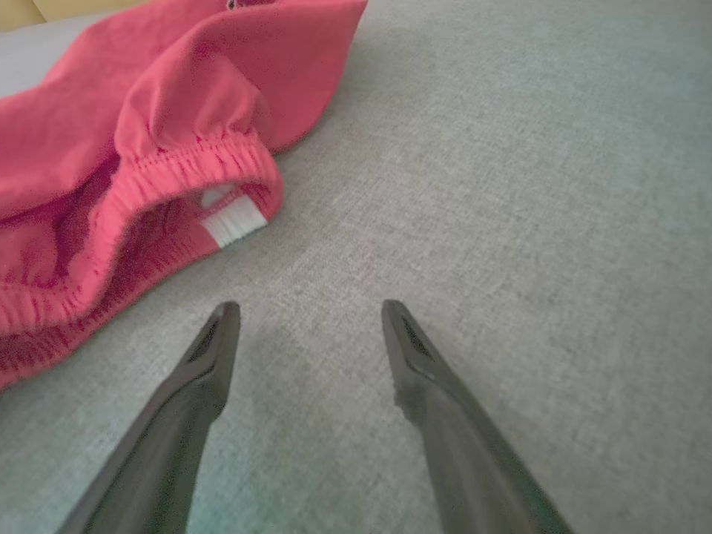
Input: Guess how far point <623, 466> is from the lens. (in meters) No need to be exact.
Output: about 0.09 m
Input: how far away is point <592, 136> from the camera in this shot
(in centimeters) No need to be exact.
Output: about 17 cm
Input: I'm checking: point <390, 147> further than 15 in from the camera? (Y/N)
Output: N
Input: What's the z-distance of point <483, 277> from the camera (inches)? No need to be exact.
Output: about 5 in
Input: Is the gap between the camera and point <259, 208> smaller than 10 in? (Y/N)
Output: Y
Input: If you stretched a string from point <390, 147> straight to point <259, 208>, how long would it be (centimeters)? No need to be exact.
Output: about 7 cm
